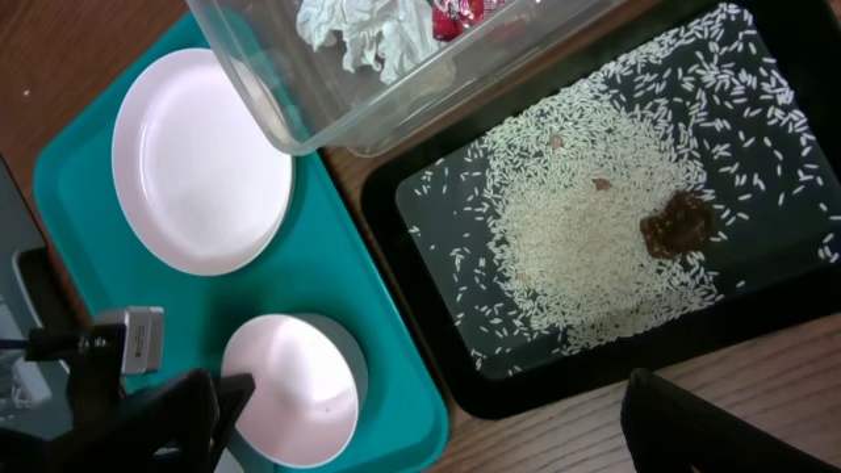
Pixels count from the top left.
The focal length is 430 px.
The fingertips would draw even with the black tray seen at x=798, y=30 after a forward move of 0.193m.
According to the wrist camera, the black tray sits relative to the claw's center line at 0.077m up.
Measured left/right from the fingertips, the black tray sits 0.213m to the right.
